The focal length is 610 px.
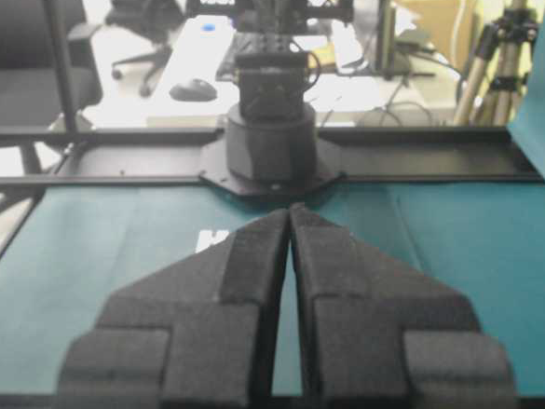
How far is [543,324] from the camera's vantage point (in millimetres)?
573

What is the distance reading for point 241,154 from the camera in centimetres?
75.6

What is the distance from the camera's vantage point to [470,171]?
0.855 m

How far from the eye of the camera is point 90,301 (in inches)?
22.86

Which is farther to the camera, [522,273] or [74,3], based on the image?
[74,3]

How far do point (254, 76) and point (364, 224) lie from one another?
8.48 inches

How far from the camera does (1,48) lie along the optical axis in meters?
1.890

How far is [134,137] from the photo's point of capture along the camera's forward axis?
901 millimetres

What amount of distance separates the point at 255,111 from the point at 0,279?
335 mm

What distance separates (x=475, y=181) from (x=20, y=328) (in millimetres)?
594

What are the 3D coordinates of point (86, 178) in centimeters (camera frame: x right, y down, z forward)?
(-24.3, -3.4, 78.8)

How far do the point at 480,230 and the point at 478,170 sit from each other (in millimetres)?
169

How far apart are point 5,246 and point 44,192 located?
0.130 metres

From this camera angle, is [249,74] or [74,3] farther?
[74,3]

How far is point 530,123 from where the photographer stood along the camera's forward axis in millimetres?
857

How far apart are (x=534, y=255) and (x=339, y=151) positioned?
30.1 centimetres

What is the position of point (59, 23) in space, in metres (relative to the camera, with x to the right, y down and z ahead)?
(-0.299, -0.253, 0.850)

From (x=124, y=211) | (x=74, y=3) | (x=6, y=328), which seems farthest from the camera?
(x=74, y=3)

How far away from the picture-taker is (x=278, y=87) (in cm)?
69.6

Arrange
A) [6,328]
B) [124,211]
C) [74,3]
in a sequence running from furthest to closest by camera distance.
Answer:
[74,3], [124,211], [6,328]

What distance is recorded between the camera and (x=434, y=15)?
2464 mm

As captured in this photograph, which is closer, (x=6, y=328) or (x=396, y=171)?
(x=6, y=328)

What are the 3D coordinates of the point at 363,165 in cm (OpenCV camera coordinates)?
(13.0, -5.6, 86.5)
